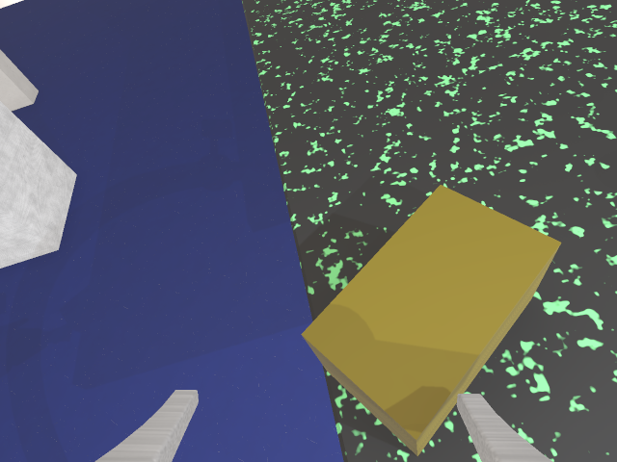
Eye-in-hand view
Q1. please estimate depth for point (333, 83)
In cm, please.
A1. Approximately 31.4cm

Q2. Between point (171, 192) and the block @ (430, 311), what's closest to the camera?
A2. The block @ (430, 311)

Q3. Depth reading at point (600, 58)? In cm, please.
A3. Approximately 26.0cm

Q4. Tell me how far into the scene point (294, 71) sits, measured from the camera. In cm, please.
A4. Approximately 33.7cm

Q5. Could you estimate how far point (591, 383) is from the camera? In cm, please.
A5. Approximately 15.5cm

